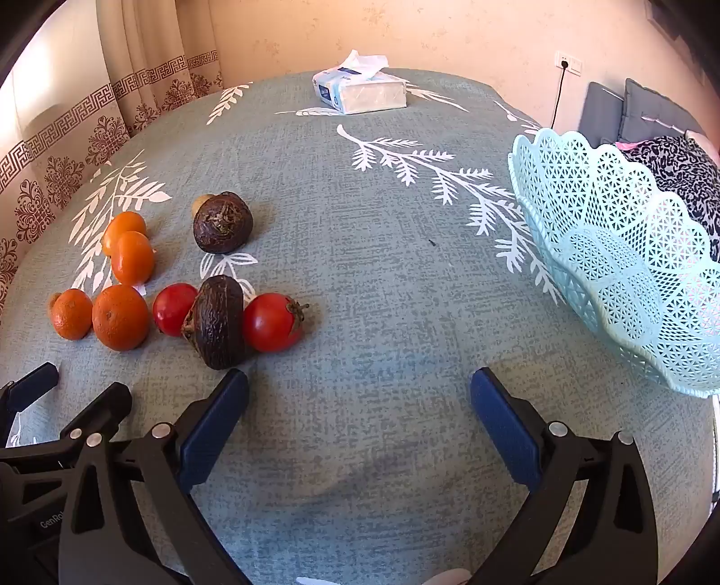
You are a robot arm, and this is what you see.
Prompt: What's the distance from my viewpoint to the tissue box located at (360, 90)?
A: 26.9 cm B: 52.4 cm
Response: A: 26.9 cm

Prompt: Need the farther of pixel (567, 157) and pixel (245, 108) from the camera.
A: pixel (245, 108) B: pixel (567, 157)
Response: A: pixel (245, 108)

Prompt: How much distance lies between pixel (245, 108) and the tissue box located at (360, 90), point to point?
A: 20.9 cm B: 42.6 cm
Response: A: 20.9 cm

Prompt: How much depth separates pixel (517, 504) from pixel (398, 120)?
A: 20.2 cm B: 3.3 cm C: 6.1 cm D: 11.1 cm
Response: A: 20.2 cm

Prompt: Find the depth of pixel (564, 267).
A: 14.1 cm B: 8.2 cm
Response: B: 8.2 cm

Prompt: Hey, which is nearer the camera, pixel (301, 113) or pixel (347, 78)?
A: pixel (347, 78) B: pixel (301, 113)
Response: A: pixel (347, 78)

